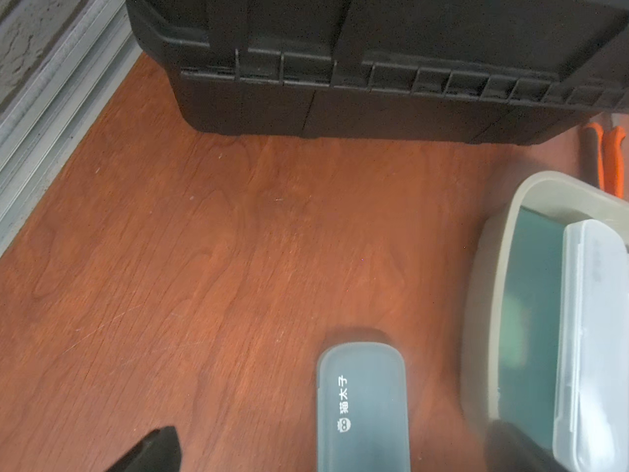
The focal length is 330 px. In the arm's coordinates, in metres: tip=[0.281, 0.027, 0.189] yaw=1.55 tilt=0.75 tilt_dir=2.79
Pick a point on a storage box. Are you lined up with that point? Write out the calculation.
Storage box: pixel (561, 198)
Spot straight below the gripper: (270, 369)
Gap right in the image ≈ 0.278 m
Gap up in the image ≈ 0.151 m
Image right, in the arm's axes = (cos(yaw), sin(yaw)) = (cos(1.55), sin(1.55)) = (0.021, 1.000)
Image up, in the arm's axes = (-sin(yaw), cos(yaw)) = (-1.000, 0.021)
Move = gap right × image right + gap up × image up = 0.278 × (0.021, 1.000) + 0.151 × (-1.000, 0.021) = (-0.145, 0.281) m
Goal = tip + move = (0.281, 0.027) + (-0.145, 0.281) = (0.136, 0.308) m
Distance to move = √((-0.145)² + 0.281²) = 0.316 m
Lined up (within 0.02 m)? 0.316 ≥ 0.02, so no
